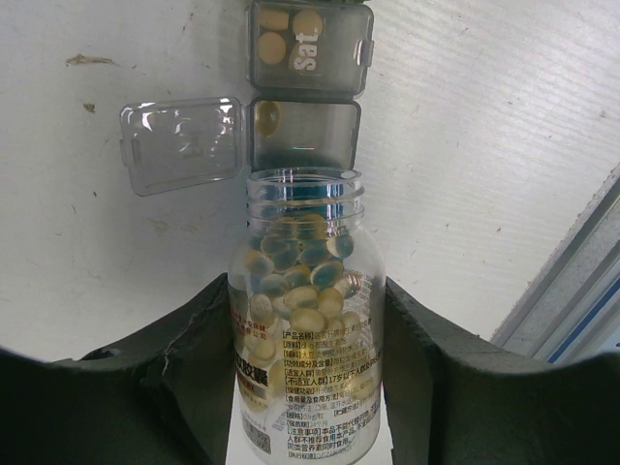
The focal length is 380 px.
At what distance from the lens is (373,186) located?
0.562 ft

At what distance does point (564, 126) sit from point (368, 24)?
0.11 m

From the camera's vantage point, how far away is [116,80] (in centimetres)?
13.6

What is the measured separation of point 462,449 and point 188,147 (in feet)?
0.35

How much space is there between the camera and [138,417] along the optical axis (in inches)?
2.41

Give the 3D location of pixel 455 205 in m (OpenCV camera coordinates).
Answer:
(0.070, -0.015, 0.182)

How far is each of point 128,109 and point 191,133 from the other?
0.02 metres

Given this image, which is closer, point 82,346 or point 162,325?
point 162,325

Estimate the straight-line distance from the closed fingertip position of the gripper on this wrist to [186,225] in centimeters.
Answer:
6.3

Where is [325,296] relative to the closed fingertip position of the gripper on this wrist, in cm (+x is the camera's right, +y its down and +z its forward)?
(0.4, -0.2, -4.7)

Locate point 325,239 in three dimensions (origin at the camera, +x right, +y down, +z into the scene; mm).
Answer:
(4, 1, 103)

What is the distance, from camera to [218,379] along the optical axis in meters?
0.11

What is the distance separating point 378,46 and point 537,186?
4.15 inches

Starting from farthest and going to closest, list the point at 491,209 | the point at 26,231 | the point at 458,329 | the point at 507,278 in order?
the point at 507,278 → the point at 491,209 → the point at 26,231 → the point at 458,329

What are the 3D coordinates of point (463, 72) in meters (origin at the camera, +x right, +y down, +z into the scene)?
(0.061, -0.065, 0.150)

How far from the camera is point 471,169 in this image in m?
0.17

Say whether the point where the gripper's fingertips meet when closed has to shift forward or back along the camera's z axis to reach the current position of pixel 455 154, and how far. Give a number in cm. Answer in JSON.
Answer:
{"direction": "forward", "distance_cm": 1.9}

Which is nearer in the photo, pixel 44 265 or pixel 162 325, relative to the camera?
pixel 162 325

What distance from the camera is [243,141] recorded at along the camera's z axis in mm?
133

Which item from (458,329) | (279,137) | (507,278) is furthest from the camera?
(507,278)

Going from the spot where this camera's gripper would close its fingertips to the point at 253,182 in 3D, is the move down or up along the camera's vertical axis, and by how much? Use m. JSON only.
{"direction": "up", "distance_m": 0.033}

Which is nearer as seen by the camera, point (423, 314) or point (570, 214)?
point (423, 314)

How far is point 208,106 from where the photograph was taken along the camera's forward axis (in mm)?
118

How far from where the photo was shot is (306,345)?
10.3cm

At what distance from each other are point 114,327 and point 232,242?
0.08m

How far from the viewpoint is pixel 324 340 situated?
0.10 meters

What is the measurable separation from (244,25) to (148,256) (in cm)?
10.7
